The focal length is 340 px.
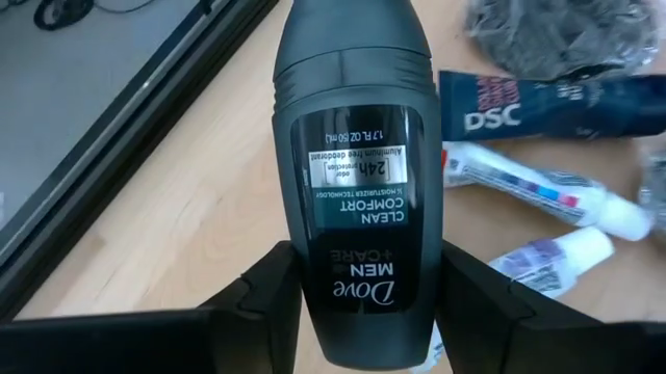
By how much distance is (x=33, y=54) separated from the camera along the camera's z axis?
5.154 feet

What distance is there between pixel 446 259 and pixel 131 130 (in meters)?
0.203

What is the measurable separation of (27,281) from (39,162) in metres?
1.580

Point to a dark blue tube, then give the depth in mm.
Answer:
[551, 114], 148 mm

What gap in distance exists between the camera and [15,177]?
54.51 inches

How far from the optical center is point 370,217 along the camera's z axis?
0.080m

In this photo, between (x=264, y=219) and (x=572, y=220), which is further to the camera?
(x=264, y=219)

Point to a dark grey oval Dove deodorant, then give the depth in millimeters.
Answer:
[354,178], 79 millimeters

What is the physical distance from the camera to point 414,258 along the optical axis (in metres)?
0.084

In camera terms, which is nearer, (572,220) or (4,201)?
(572,220)

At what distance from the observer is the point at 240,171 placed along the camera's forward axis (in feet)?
0.664

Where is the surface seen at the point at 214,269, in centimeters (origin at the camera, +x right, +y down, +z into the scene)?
(-6.7, 4.4, 18.8)

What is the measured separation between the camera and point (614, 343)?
0.042 m

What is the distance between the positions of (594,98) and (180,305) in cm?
22.6

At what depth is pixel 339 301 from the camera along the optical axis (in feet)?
0.282

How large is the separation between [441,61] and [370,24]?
135mm

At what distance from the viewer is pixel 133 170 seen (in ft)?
0.712

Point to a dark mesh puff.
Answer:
(563,37)

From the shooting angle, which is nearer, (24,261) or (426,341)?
(426,341)

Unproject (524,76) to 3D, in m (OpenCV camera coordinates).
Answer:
(0.101, -0.061, 0.179)
